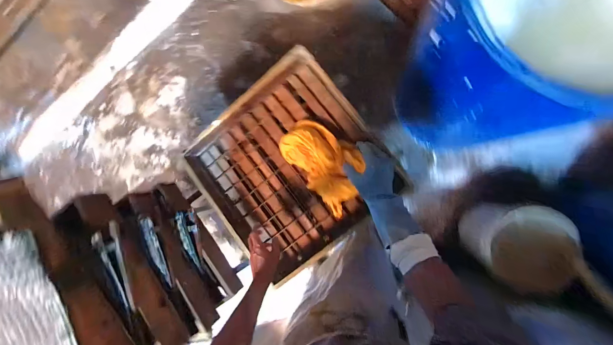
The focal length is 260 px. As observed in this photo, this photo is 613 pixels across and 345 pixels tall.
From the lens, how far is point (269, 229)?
2.964 feet

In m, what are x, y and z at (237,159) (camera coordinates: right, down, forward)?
(-0.248, -0.045, 0.922)

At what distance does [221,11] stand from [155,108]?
0.758 metres

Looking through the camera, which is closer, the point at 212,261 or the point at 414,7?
the point at 212,261

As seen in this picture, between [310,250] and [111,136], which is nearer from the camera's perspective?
[310,250]

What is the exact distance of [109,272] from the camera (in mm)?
689

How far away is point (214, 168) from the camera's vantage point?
0.940 metres

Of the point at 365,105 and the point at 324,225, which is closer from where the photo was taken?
the point at 324,225

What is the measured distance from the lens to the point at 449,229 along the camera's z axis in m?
1.343

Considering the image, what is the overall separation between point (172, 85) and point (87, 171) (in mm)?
834

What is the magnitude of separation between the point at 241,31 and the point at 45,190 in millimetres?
1809

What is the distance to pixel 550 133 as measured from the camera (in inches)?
45.65

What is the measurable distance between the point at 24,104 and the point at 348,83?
2.472 metres

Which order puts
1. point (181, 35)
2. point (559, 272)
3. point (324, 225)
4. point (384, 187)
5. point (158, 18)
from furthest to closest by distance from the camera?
1. point (158, 18)
2. point (181, 35)
3. point (559, 272)
4. point (324, 225)
5. point (384, 187)

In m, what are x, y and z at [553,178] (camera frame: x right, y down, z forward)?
(1.238, 0.030, 1.296)

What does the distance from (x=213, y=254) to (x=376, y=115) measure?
112.2 cm

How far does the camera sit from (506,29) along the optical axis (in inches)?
21.95

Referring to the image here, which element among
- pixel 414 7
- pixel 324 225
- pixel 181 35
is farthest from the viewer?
pixel 181 35

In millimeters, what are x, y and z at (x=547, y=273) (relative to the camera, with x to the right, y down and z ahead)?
(945, 395, 1016)

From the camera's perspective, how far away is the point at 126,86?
1.834 metres

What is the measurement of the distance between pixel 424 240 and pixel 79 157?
235.8cm

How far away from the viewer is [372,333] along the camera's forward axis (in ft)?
1.973

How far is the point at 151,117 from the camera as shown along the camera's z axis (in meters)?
1.686
